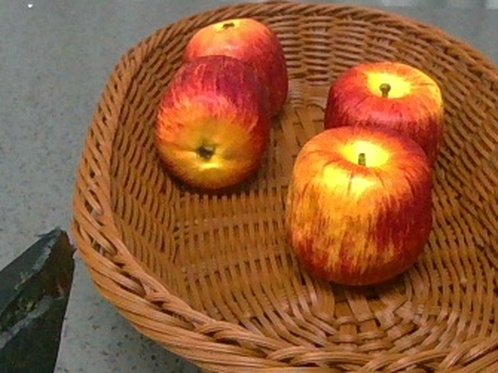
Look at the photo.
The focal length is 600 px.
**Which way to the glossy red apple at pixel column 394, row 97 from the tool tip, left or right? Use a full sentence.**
To reach the glossy red apple at pixel column 394, row 97, the hand has to go right.

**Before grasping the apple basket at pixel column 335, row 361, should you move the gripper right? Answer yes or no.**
yes

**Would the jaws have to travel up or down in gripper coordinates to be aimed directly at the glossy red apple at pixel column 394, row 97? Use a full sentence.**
In the tool frame, pointing straight at the glossy red apple at pixel column 394, row 97 requires the gripper to move down.

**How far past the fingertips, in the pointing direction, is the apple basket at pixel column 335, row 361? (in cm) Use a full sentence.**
The fingertips would come level with the apple basket at pixel column 335, row 361 after a forward move of 3.8 cm.

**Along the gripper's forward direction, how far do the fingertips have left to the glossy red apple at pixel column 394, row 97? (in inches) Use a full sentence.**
Along the tool axis, the glossy red apple at pixel column 394, row 97 sits beyond the tool tip by 8.2 in.

